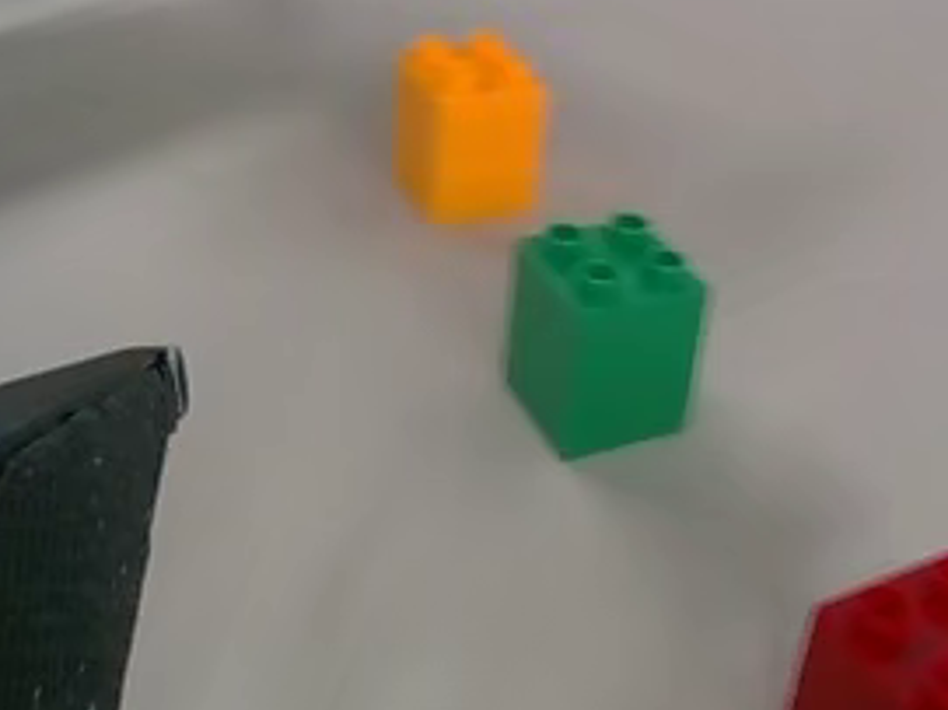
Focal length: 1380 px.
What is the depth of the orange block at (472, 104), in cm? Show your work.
Physical size ≈ 4.8 cm
Endpoints: (472, 40), (472, 218)
Apparent size = 218 - 40 = 178 px
Depth = focal length × physical size / apparent size = 1380 × 4.8 / 178 = 37.2 cm
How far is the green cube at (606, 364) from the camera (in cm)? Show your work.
Physical size ≈ 5.0 cm
Endpoints: (606, 222), (606, 449)
Apparent size = 449 - 222 = 227 px
Depth = focal length × physical size / apparent size = 1380 × 5.0 / 227 = 30.4 cm
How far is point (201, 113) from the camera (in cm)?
40.8
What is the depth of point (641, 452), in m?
0.297
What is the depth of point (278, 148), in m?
0.395
